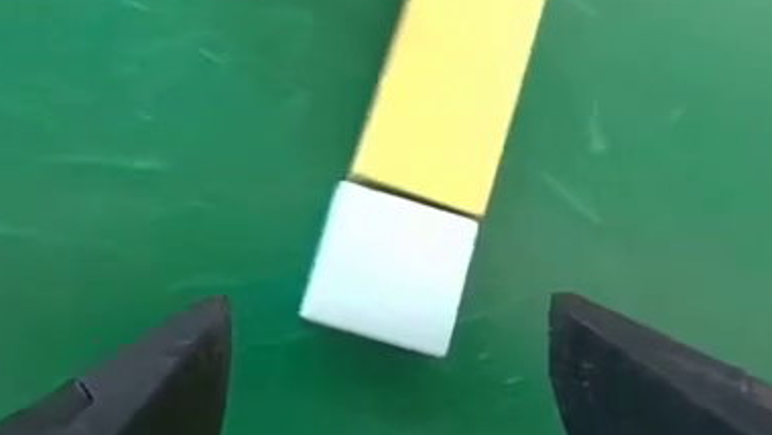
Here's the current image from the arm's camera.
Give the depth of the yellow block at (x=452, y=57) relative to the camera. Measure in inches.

5.9 inches.

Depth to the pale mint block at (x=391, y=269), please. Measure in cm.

14.1 centimetres.

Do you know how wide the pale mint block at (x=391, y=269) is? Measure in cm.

3.2 centimetres.

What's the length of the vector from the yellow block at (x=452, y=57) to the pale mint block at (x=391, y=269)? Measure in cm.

4.9 centimetres.

